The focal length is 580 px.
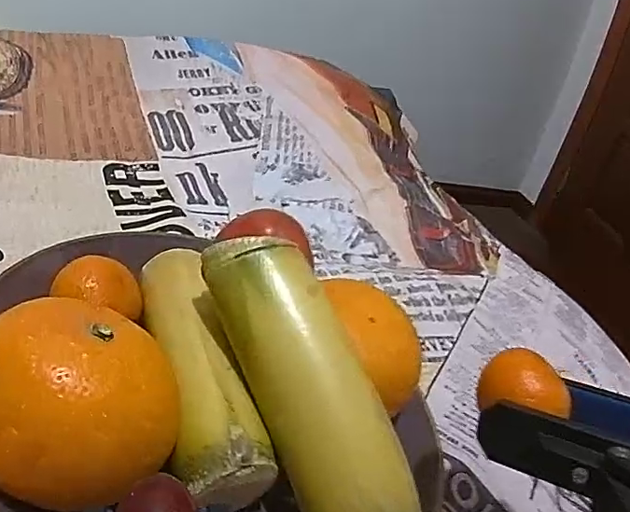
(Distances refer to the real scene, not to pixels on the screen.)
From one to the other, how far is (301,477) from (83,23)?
1.22 m

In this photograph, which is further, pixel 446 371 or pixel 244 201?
pixel 244 201

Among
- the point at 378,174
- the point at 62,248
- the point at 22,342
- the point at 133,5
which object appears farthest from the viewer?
the point at 133,5

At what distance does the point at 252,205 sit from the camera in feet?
1.28

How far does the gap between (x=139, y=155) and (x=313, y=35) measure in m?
1.16

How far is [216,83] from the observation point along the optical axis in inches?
19.60

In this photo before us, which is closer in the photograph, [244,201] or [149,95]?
[244,201]

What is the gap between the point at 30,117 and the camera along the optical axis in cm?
39.2

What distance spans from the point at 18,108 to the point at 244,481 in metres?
0.36

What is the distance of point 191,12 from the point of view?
124.2 centimetres

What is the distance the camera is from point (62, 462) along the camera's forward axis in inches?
5.02

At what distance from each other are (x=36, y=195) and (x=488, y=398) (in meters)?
0.28

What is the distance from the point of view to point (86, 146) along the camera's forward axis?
0.39m

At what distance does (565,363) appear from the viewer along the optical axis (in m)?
0.34

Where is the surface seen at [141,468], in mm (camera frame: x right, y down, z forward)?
(-46, 58, 143)

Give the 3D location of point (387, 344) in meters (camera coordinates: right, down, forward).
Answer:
(0.028, 0.032, 0.216)

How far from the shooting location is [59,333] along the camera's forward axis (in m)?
0.14

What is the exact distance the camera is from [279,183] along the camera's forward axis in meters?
0.41

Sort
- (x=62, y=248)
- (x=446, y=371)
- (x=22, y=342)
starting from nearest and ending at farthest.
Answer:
(x=22, y=342) → (x=62, y=248) → (x=446, y=371)

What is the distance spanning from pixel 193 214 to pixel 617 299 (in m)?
1.95

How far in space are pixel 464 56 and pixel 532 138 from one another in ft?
1.90

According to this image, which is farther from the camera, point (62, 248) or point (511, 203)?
point (511, 203)

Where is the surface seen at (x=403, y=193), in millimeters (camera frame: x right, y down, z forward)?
(69, -49, 438)
